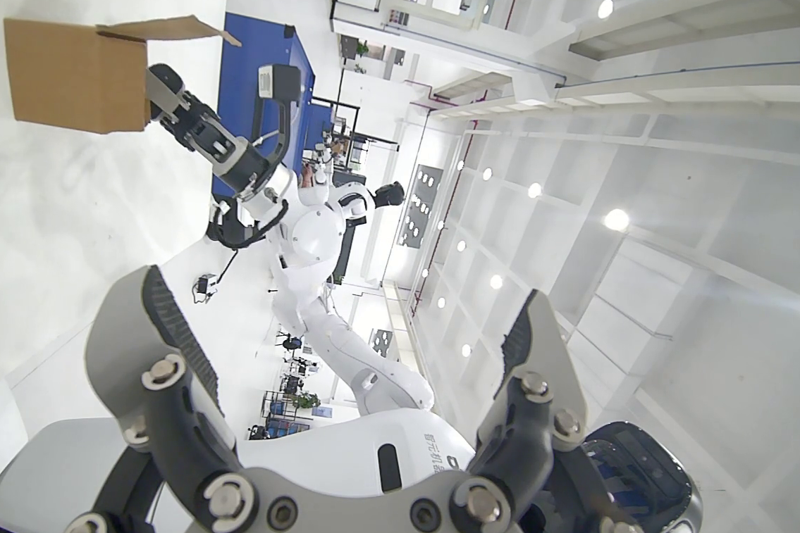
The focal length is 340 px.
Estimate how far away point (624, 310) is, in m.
4.143
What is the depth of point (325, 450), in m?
0.439
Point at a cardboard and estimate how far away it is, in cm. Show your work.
Position in the image: (74, 77)
Endpoints: (122, 23), (123, 131)
Apparent size = √((123 - 122)² + (131 - 23)²) = 108 px
Actual size ≈ 8.5 cm
Distance from the camera = focal length × actual size / apparent size = 340 × 8.5 / 108 = 26.8 cm
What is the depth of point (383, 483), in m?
0.390
